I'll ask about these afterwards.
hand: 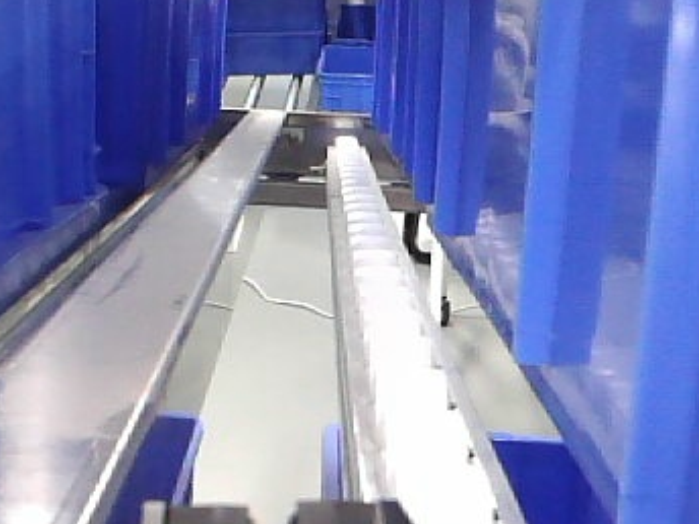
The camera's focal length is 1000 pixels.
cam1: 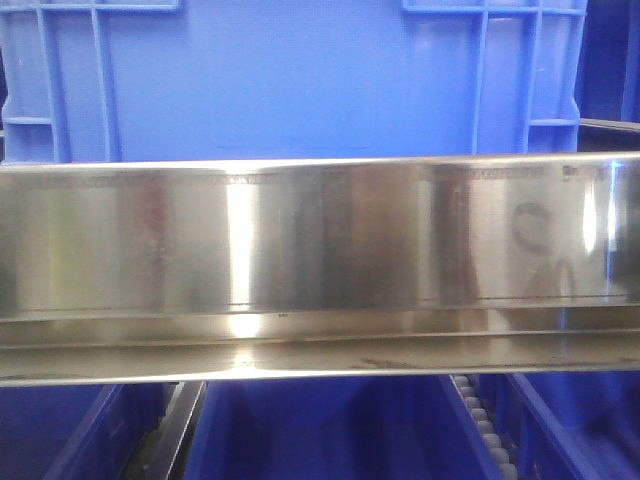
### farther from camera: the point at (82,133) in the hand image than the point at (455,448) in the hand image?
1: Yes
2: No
1

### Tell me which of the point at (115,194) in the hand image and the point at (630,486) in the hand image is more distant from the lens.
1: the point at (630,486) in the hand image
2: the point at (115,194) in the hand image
2

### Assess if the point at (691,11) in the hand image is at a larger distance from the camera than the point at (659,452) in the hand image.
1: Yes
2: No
2

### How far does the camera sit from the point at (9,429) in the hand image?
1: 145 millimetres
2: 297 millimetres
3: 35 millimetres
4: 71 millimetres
2

